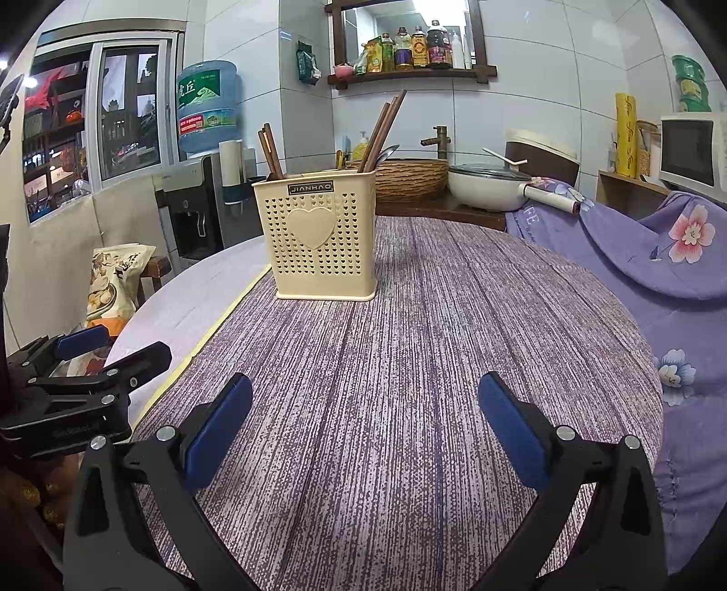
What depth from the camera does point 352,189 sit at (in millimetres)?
280

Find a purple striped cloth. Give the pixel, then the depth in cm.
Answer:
(431, 345), 26.4 cm

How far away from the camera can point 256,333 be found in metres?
0.30

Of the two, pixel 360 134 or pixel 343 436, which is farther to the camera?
pixel 360 134

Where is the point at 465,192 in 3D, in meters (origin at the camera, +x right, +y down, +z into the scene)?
(0.307, -0.304, 0.763)

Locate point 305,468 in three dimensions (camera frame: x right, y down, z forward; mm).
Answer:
(-39, 116, 158)

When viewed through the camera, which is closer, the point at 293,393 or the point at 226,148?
the point at 293,393

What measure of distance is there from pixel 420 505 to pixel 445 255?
15.85 inches

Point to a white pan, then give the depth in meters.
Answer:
(488, 187), 0.703 meters

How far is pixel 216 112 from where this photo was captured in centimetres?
77.8

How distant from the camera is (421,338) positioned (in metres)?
0.28

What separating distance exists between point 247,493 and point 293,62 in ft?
4.24

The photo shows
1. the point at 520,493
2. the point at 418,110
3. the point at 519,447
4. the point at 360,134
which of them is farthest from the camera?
the point at 360,134

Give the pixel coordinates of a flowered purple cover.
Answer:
(672, 254)

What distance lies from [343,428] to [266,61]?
4.034 ft

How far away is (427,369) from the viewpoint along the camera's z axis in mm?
236

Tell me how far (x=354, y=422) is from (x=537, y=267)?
39.5cm

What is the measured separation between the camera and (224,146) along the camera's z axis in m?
0.78

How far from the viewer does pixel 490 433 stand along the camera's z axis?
0.557 feet

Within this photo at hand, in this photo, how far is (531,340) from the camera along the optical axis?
25.4 centimetres
